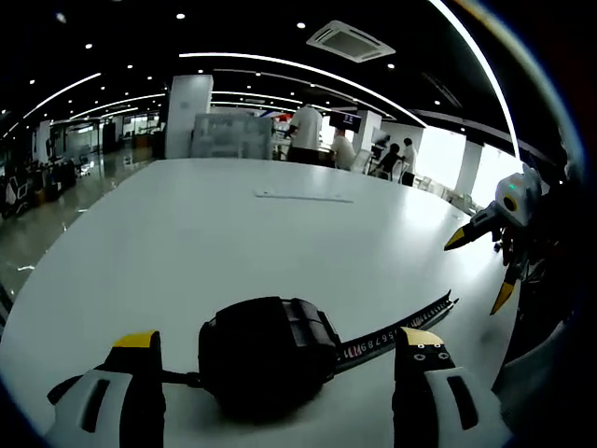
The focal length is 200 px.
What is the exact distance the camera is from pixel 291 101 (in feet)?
17.543

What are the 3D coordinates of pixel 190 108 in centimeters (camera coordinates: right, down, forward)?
(-228.8, -298.4, 352.0)

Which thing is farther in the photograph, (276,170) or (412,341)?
(276,170)

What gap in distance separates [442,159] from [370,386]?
6.259 m

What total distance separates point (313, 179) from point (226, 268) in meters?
0.583

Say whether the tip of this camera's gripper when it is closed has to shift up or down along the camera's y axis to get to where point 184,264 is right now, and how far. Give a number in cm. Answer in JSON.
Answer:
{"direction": "up", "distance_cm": 2.3}

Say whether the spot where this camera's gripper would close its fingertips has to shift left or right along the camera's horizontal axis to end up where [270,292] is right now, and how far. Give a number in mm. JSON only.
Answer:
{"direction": "left", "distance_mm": 23}

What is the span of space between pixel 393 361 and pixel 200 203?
16.72 inches

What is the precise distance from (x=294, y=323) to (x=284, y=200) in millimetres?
408

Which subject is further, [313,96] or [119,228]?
[313,96]

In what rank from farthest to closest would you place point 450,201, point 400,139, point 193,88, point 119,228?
point 400,139 > point 450,201 > point 193,88 > point 119,228

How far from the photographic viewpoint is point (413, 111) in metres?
4.012

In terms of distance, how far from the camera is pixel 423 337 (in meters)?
0.080

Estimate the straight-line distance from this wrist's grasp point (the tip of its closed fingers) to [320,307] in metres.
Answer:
0.093

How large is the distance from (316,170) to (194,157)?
2.255ft

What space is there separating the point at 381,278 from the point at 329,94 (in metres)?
6.494

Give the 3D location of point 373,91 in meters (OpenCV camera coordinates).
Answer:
(2.113, -3.577, 3.609)

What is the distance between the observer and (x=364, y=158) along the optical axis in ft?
10.698

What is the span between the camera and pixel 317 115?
8.437 feet

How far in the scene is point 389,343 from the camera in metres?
0.160

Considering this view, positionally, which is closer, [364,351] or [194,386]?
[194,386]

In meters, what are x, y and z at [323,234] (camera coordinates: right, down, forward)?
(0.062, -0.002, 0.348)

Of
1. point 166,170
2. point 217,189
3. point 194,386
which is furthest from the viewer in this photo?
point 166,170

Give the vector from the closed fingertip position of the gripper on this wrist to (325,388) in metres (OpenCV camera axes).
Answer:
(0.026, 0.064, 0.007)

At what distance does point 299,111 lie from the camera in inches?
101.77

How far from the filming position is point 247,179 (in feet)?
1.921

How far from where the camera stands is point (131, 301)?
0.152 metres
